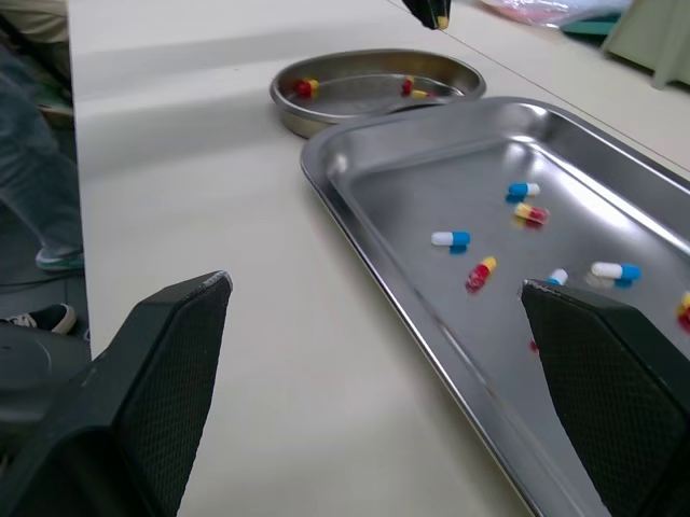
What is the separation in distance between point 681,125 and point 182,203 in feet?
1.307

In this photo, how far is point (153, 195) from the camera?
251 mm

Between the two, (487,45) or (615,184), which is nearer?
(615,184)

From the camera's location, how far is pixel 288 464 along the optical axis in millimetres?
146

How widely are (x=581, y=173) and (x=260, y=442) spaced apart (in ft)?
0.883

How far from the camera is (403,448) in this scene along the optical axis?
0.152 metres

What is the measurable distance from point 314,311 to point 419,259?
66 millimetres

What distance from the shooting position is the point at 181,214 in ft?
0.783

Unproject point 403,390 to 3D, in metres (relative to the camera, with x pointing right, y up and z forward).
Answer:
(0.024, -0.052, 0.168)

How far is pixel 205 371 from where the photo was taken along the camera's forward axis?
0.083 meters

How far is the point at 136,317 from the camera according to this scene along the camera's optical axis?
0.230 ft

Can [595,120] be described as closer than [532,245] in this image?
No

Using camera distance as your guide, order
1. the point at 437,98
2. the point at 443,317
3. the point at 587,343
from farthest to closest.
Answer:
the point at 437,98 → the point at 443,317 → the point at 587,343

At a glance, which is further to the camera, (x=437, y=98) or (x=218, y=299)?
(x=437, y=98)

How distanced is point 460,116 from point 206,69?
9.09 inches

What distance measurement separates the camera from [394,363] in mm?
176

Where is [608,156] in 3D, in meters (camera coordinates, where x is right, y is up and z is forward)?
(0.176, 0.070, 0.277)

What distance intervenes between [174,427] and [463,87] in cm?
36.3

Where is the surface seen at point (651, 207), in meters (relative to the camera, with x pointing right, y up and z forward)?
(0.190, 0.033, 0.256)

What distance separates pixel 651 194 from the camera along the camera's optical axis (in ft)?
0.842

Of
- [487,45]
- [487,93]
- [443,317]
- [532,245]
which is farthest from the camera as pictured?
[487,45]

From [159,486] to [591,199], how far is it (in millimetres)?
288

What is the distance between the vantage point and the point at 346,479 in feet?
0.472
